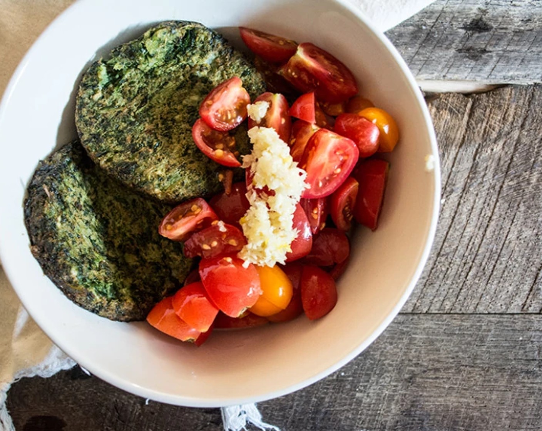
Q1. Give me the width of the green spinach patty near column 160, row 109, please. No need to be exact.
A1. 3 inches

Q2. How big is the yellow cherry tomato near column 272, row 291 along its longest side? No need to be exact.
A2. 1 inch

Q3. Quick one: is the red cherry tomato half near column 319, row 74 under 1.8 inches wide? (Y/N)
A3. Y

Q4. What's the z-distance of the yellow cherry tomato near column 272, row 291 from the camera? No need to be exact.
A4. 16 inches

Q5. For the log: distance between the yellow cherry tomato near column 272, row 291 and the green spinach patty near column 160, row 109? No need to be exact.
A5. 4 inches

